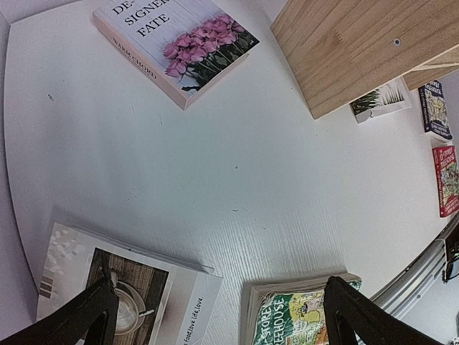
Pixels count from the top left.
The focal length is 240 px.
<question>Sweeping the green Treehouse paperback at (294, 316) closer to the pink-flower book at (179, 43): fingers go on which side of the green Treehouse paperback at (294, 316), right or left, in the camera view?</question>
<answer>right</answer>
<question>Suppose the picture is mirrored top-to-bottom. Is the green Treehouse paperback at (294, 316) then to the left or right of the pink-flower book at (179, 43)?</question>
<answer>right</answer>
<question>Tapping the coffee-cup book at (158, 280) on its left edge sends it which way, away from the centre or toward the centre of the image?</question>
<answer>toward the centre</answer>
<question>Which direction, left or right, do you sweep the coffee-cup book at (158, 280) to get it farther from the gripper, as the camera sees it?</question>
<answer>left</answer>
